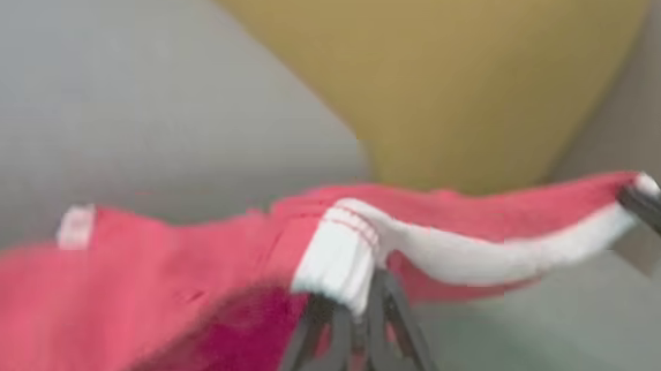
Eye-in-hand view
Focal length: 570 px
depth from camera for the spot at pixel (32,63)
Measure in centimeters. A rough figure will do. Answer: Depth: 56 cm.
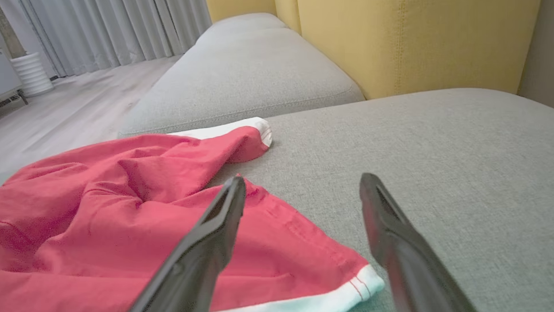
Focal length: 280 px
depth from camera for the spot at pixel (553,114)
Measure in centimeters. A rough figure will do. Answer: Depth: 32 cm.
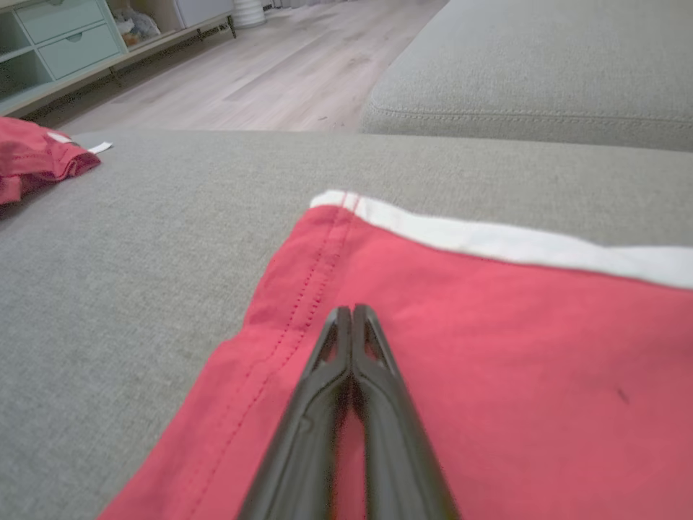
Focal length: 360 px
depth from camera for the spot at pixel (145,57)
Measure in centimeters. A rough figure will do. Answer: Depth: 252 cm.
